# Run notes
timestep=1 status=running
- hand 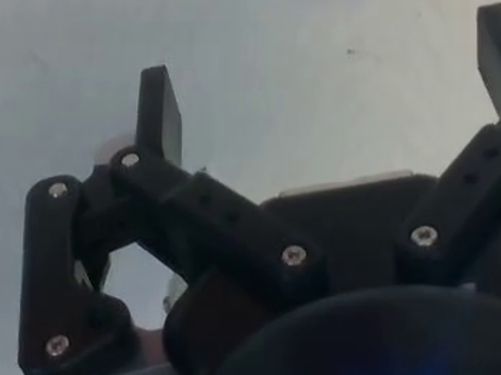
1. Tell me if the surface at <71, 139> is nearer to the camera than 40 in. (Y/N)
Y.
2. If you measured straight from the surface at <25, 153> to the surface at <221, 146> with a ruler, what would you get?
4.1 in.
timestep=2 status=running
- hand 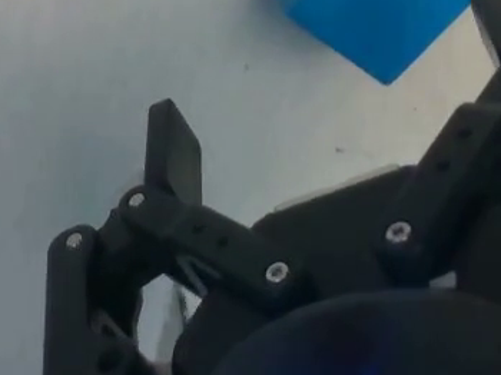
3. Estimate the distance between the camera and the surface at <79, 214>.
15.0 in.
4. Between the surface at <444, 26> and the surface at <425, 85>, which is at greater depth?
The surface at <425, 85>.
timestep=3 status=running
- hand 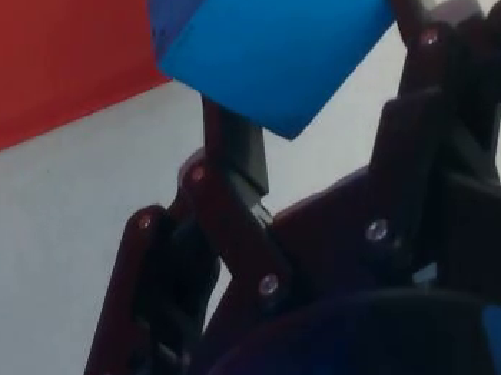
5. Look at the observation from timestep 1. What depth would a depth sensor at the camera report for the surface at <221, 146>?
18.0 in.
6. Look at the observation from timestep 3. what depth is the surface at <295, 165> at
17.4 in.
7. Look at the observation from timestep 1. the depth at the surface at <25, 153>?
17.9 in.
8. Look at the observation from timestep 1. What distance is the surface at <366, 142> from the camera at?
18.2 in.
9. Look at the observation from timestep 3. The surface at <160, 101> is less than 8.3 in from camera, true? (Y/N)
N.
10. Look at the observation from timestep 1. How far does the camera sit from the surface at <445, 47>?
16.8 in.
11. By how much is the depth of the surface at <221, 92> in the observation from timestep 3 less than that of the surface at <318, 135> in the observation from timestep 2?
6.1 in.
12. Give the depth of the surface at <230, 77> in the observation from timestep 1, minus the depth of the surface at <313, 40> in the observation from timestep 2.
3.5 in.
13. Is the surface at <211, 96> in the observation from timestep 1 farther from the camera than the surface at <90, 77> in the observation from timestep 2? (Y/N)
Y.
